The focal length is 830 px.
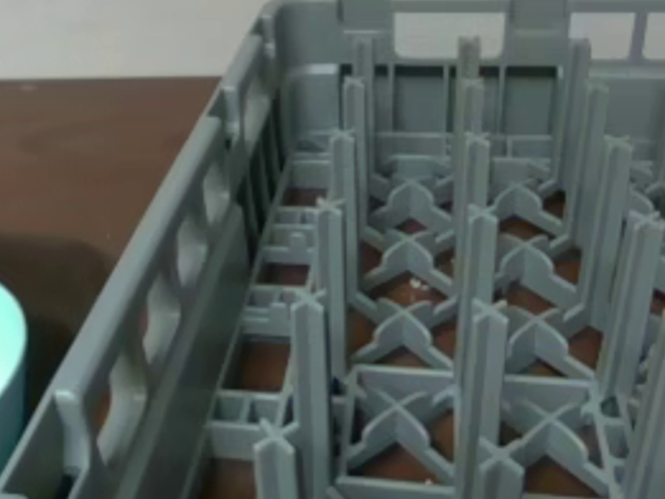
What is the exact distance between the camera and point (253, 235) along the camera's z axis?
39.3cm

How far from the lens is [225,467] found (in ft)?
1.038

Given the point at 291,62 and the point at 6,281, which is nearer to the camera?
the point at 6,281

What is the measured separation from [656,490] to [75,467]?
178mm

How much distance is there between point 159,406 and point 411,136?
0.265 m

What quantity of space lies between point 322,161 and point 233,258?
0.139 meters

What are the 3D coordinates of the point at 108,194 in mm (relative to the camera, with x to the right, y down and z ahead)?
(-132, -32, 475)

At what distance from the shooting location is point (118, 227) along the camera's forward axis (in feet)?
1.466

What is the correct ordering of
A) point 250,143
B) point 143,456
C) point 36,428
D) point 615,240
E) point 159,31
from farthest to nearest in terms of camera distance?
1. point 159,31
2. point 250,143
3. point 615,240
4. point 143,456
5. point 36,428

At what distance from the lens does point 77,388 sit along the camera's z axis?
0.210 meters

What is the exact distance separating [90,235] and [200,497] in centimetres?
18.7

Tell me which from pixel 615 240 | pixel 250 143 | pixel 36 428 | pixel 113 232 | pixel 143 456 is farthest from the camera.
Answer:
pixel 113 232

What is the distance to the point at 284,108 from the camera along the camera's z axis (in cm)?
46.2

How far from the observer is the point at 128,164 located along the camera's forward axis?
504 millimetres

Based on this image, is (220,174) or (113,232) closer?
(220,174)

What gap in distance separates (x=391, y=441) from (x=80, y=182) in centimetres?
26.9

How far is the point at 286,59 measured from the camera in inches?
18.03

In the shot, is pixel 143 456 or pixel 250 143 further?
pixel 250 143

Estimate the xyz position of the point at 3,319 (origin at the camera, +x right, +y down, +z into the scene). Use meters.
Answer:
(-0.131, 0.028, 0.323)

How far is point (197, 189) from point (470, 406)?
124mm

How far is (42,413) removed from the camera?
7.96 inches

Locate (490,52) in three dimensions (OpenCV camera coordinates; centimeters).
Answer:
(8.8, -11.1, 46.5)

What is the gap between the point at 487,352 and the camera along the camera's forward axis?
0.246m
